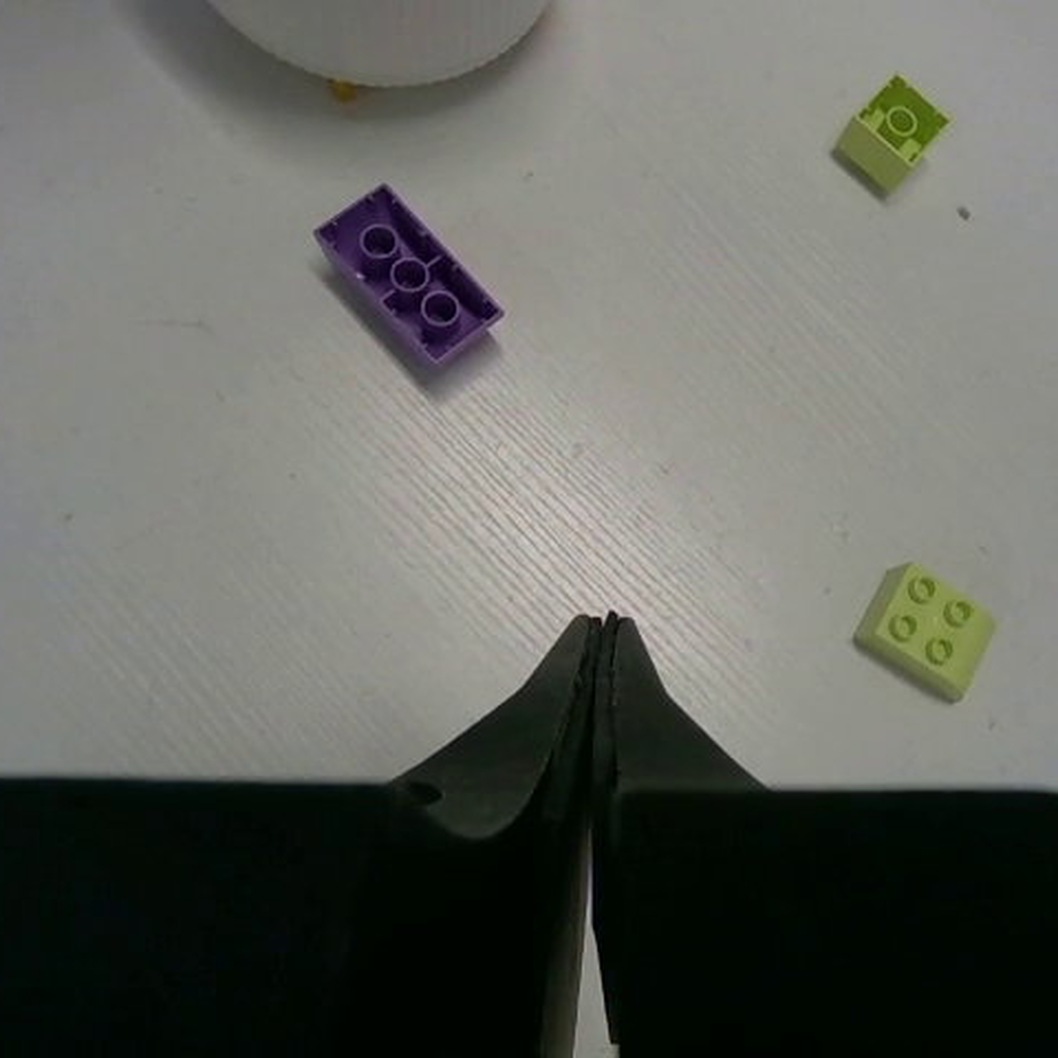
Give your best guess for how wide the lime green brick at [926, 629] is. Measure in cm. -> 4.4
What's the camera's distance to the small purple brick at [378, 243] in cm? -> 30.8
